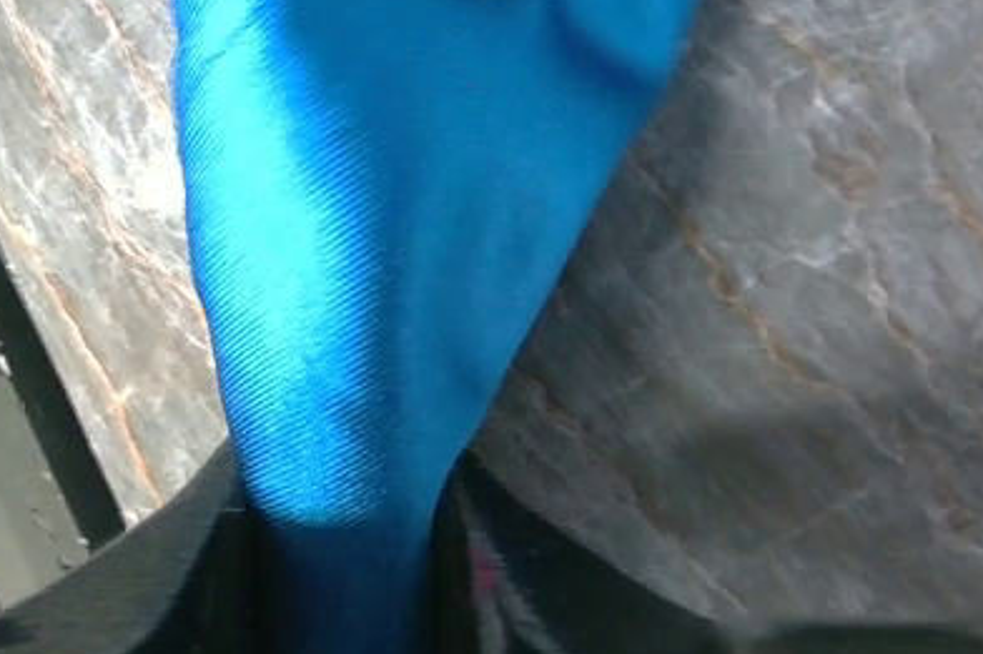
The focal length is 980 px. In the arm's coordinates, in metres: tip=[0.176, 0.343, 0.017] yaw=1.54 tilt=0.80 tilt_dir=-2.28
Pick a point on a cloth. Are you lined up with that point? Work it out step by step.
Cloth: at (402, 134)
Going straight down, the gripper lands at: (390, 420)
Error right in the picture: about 0.029 m
Error up in the picture: about 0.056 m
Picture right, in the arm's axes = (cos(yaw), sin(yaw)) = (cos(1.54), sin(1.54)) = (0.031, 1.000)
Picture up, in the arm's axes = (-sin(yaw), cos(yaw)) = (-1.000, 0.031)
Move = error right * picture right + error up * picture up = 0.029 * (0.031, 1.000) + 0.056 * (-1.000, 0.031) = (-0.055, 0.031) m
Target = tip + move = (0.176, 0.343) + (-0.055, 0.031) = (0.121, 0.374) m
Distance to move = sqrt((-0.055)^2 + 0.031^2) = 0.063 m
Lined up (within 0.02 m)? 0.063 >= 0.02, so no
